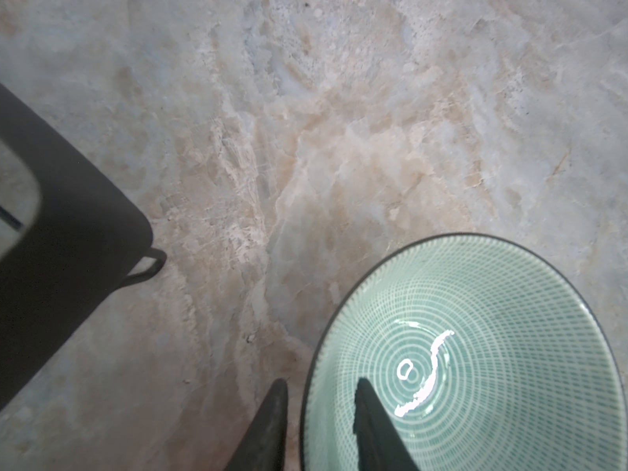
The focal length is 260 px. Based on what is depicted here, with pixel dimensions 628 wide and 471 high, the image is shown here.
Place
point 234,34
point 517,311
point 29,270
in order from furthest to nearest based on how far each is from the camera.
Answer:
point 234,34 → point 517,311 → point 29,270

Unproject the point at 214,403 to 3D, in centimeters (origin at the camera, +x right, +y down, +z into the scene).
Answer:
(-4.7, 7.5, 12.5)

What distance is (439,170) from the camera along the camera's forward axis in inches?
6.20

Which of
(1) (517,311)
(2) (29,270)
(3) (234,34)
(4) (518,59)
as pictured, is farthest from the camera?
(4) (518,59)

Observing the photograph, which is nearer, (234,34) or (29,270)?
(29,270)

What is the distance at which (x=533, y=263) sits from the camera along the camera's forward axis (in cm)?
9.1

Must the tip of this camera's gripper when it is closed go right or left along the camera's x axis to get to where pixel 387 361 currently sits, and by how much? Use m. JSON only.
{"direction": "right", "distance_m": 0.034}

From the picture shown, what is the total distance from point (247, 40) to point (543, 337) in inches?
7.85

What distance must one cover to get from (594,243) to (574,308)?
0.373ft

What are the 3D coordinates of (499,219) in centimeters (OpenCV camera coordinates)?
(11.3, -0.9, 15.8)

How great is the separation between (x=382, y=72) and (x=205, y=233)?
0.447ft

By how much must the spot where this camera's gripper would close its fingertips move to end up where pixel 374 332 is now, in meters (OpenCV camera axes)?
(0.027, -0.010, 0.030)

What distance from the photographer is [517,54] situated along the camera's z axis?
17.7 cm

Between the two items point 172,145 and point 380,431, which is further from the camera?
point 172,145

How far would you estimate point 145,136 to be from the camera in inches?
5.47

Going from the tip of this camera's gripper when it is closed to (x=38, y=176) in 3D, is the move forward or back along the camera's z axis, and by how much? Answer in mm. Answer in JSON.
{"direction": "back", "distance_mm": 33}

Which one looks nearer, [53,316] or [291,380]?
[53,316]

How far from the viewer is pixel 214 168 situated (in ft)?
0.46

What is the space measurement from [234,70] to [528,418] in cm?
21.2

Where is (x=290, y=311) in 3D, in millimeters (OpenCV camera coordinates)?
(-12, 37, 135)

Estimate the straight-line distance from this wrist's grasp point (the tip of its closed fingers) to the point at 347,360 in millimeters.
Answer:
25

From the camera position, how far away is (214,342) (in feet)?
0.42

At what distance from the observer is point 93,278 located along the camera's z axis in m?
0.09

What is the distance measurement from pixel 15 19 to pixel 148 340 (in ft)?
0.54

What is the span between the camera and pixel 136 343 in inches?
4.91

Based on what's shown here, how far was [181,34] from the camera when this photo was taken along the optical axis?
5.87 inches

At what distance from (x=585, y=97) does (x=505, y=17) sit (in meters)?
0.08
